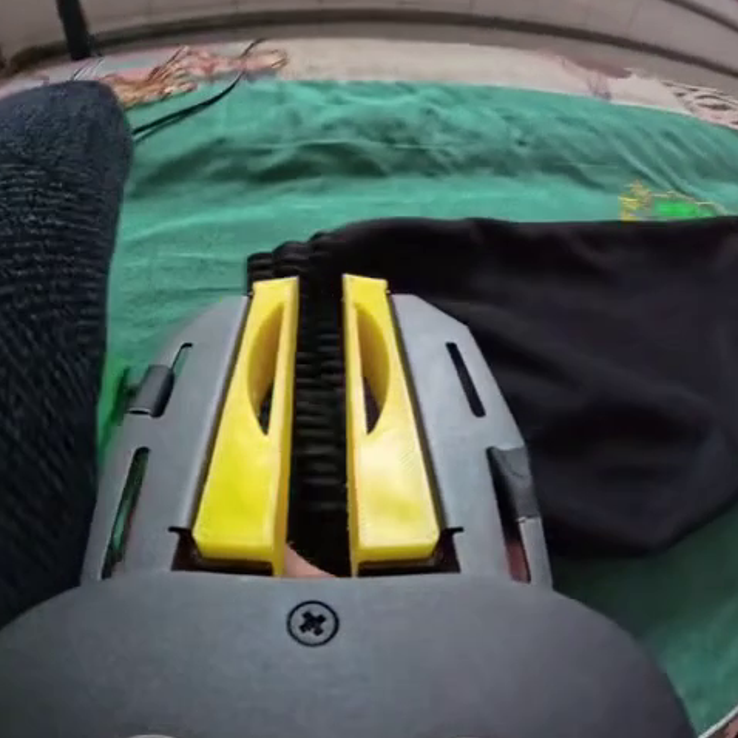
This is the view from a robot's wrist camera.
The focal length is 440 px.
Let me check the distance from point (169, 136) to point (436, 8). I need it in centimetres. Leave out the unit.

122

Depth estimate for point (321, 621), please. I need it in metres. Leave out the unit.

0.05

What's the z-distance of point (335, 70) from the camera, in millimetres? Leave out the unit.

657

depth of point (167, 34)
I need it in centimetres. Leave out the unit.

98

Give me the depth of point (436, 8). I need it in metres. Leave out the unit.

1.14

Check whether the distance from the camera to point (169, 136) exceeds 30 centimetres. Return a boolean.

true

